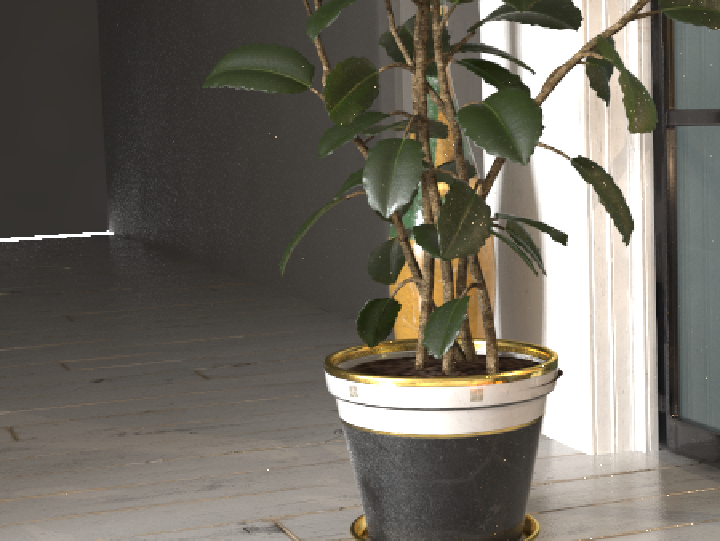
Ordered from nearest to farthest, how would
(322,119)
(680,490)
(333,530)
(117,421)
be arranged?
(333,530) → (680,490) → (117,421) → (322,119)

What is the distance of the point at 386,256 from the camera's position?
93.2 inches

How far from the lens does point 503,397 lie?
2046 mm

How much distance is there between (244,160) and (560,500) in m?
3.40

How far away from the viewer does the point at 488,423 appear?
2056 millimetres

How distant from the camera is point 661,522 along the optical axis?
2.31 metres

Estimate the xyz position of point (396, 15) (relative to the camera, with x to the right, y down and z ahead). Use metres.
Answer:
(0.11, -0.76, 4.22)

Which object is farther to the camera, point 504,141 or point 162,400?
point 162,400

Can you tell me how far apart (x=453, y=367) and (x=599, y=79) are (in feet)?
1.61

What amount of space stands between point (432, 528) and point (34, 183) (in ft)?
21.5

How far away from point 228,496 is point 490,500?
60 cm

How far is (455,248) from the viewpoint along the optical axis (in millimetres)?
2009

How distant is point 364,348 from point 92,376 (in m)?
1.59

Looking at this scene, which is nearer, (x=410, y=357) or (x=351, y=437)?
(x=351, y=437)

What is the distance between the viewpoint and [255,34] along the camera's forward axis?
5.39 meters

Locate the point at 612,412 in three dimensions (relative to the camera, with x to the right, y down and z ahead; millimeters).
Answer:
(481, 271, 2767)

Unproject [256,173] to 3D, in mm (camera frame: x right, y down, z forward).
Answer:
(-404, -378, 5503)

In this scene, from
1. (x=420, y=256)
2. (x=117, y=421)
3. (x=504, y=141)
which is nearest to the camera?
(x=504, y=141)

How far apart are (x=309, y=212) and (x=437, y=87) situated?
2.21 m

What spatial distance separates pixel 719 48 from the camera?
2539mm

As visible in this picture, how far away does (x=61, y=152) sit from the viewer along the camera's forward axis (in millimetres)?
8300

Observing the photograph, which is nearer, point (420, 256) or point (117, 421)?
point (420, 256)

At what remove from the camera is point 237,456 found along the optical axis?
2819 millimetres
